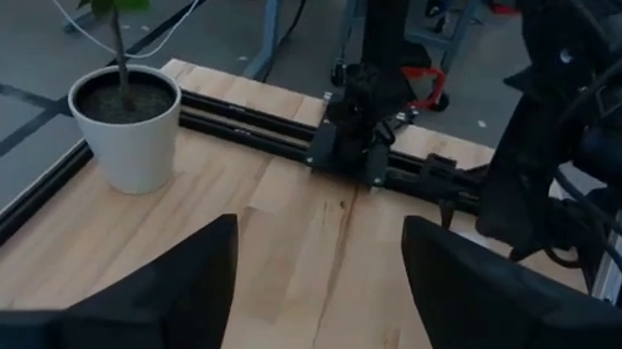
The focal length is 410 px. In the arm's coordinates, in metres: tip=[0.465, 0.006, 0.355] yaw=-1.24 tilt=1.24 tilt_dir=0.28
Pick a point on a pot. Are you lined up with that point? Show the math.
Pot: at (126, 126)
Going straight down, the gripper lands: below the picture
Gap right in the picture ≈ -0.173 m
Gap up in the picture ≈ 0.315 m
Picture right, in the arm's axes = (cos(yaw), sin(yaw)) = (cos(-1.24), sin(-1.24)) = (0.325, -0.946)
Picture up, in the arm's axes = (-sin(yaw), cos(yaw)) = (0.946, 0.325)
Move = gap right * picture right + gap up * picture up = -0.173 * (0.325, -0.946) + 0.315 * (0.946, 0.325) = (0.242, 0.266) m
New position = tip + move = (0.465, 0.006) + (0.242, 0.266) = (0.707, 0.272) m
Length of the move = sqrt(0.242^2 + 0.266^2) = 0.360 m
Lined up (within 0.02 m)? 0.360 >= 0.02, so no
